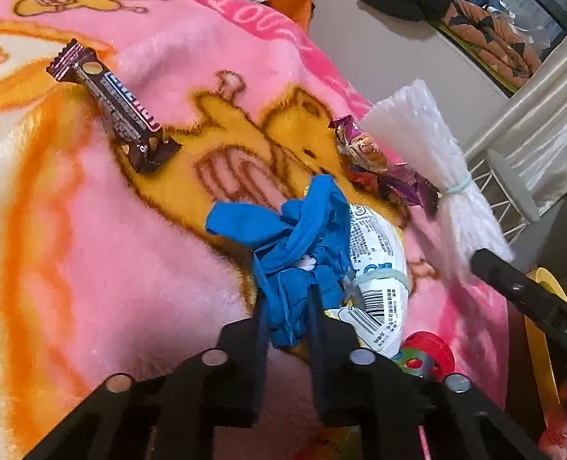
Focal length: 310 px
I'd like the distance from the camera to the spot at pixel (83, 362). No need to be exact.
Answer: 0.08 meters.
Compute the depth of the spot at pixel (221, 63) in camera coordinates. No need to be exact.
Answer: 0.22 meters.
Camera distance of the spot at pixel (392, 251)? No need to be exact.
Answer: 0.15 meters.
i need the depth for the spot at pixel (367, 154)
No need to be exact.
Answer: 0.22 meters.
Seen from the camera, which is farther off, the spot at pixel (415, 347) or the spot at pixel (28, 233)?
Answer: The spot at pixel (415, 347).
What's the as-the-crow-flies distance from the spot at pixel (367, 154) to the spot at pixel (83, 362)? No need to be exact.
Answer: 0.21 meters.
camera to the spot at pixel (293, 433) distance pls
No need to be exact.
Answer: 0.10 meters.
